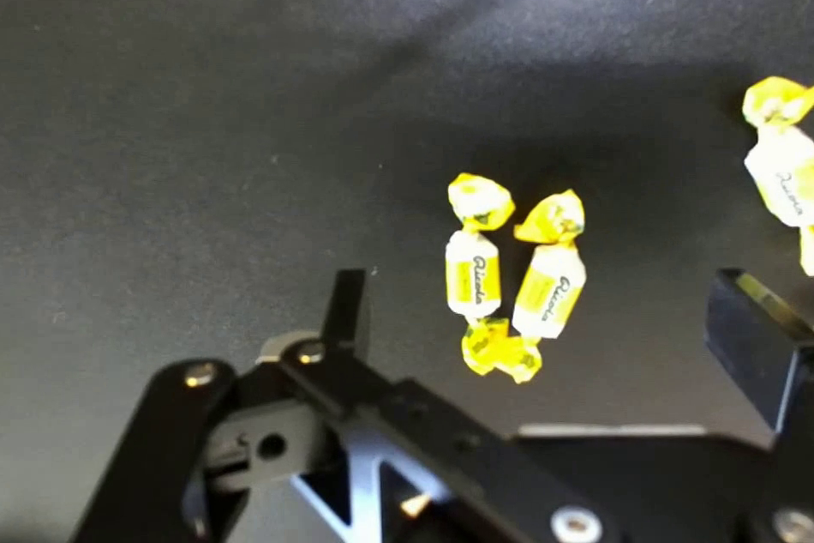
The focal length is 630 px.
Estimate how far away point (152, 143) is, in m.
0.191
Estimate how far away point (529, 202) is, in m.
0.184
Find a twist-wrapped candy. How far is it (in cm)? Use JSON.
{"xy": [785, 162], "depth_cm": 16.0}
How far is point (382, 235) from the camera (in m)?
0.192
